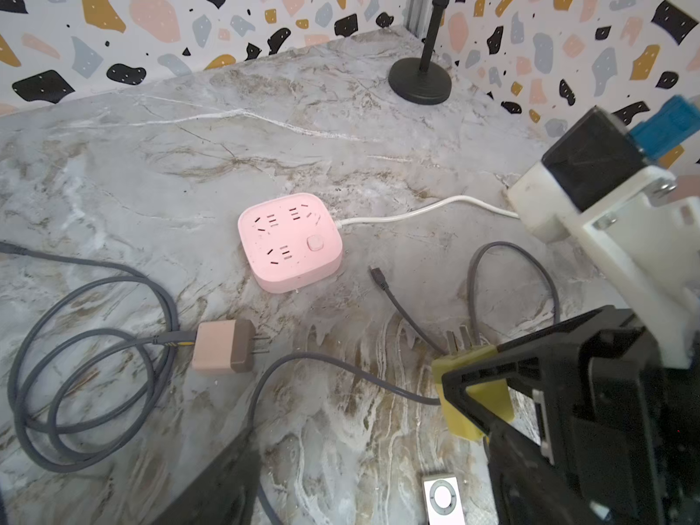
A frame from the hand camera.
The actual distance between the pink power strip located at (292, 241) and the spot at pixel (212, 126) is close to 24.3 cm.
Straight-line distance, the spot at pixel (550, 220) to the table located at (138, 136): 49.2 cm.
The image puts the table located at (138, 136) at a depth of 42.0 cm.
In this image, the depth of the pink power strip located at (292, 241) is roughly 31.8 cm.
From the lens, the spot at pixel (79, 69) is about 45.7 cm away.
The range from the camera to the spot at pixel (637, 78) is 40.2 cm.
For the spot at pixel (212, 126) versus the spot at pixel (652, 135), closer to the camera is the spot at pixel (652, 135).
